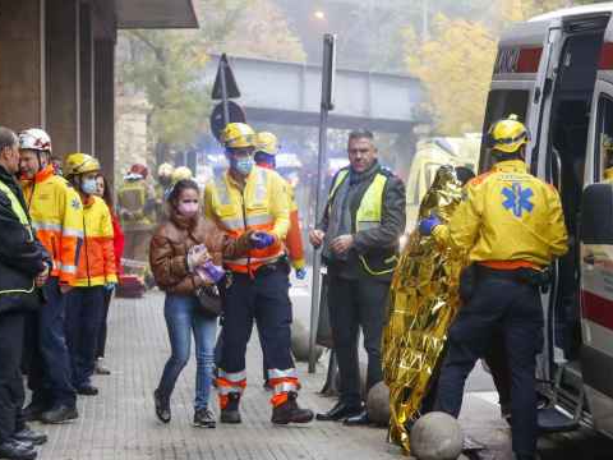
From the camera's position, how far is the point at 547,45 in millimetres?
10605

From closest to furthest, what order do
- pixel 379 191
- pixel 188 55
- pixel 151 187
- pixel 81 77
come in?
1. pixel 379 191
2. pixel 81 77
3. pixel 151 187
4. pixel 188 55

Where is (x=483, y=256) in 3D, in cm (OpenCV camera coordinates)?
(101, 15, 937)

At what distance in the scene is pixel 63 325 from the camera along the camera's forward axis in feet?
38.7

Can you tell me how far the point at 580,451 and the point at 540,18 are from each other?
115 inches

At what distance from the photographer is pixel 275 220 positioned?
11.3m

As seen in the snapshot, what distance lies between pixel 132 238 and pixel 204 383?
16494 mm

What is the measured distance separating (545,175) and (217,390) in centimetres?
304

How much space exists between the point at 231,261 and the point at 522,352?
2.55 m

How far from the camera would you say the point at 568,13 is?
10.5 metres

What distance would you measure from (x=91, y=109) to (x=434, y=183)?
1329 centimetres

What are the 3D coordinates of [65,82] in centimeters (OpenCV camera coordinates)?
(-299, -183, 2054)

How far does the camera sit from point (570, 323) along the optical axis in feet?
33.6

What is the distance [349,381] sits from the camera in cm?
1146

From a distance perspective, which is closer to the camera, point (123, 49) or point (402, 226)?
point (402, 226)

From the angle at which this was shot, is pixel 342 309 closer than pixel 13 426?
No

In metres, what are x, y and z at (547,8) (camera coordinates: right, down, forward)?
(6.74, -6.20, 46.04)

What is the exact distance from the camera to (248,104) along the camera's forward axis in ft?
214

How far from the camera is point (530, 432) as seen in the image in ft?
30.9

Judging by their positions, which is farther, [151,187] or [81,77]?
[151,187]

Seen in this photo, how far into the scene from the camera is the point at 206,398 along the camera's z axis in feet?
36.5

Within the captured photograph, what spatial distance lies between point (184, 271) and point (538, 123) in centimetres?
255

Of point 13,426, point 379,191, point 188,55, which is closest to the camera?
point 13,426
